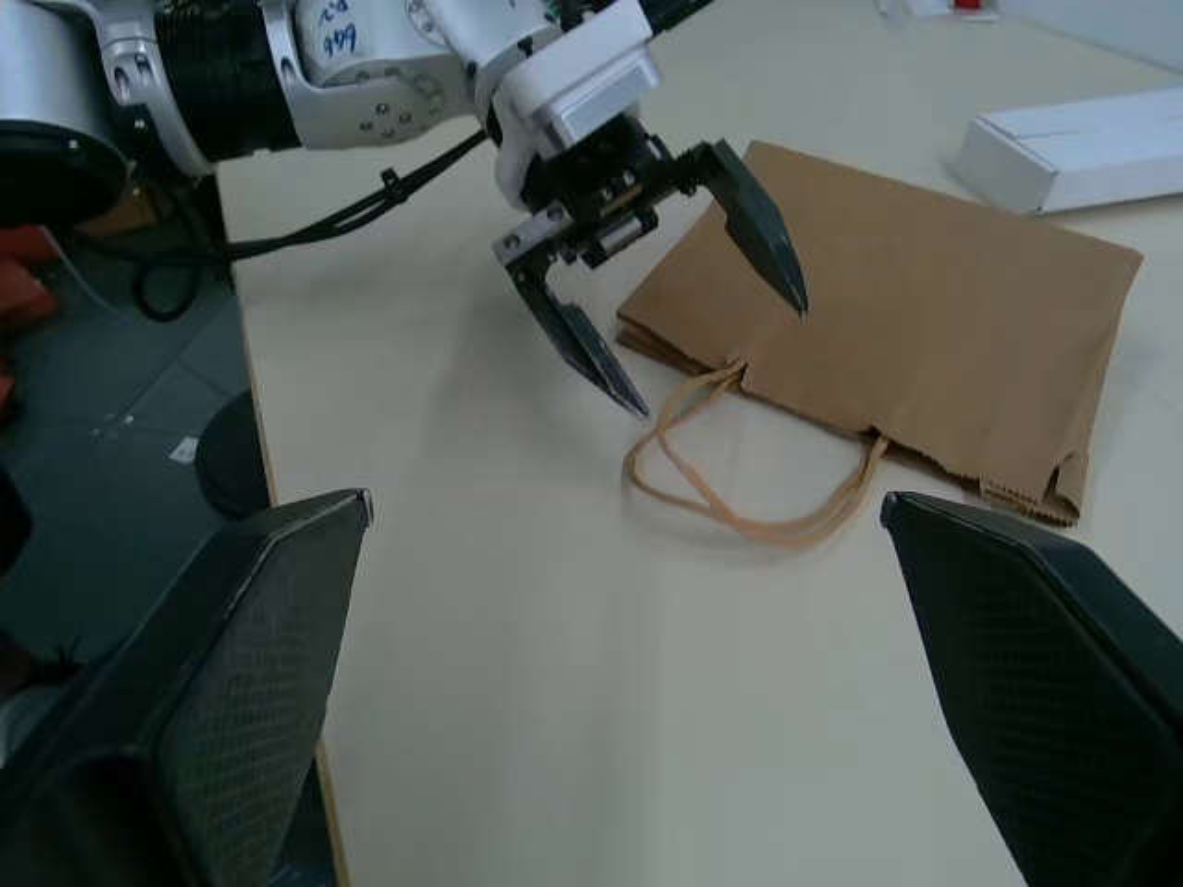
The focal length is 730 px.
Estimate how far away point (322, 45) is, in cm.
26.8
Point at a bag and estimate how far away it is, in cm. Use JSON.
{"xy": [945, 315], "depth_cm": 34.0}
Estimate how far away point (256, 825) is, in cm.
6.6
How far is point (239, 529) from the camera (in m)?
0.074
